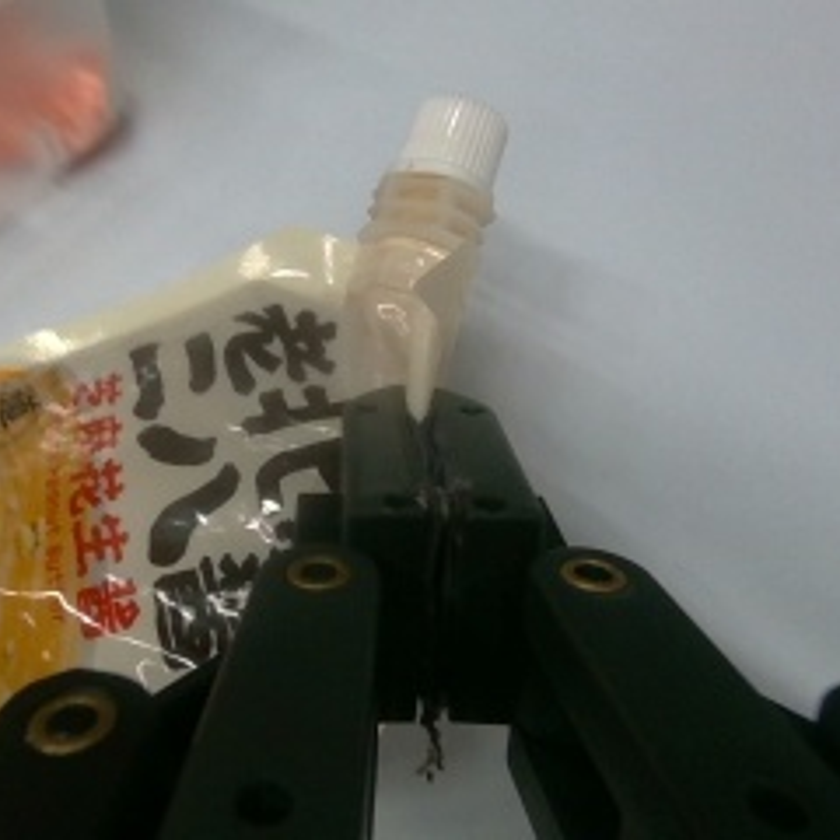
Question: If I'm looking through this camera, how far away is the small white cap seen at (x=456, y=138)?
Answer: Close to 11.7 centimetres.

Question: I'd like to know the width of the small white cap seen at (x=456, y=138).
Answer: roughly 1.4 centimetres

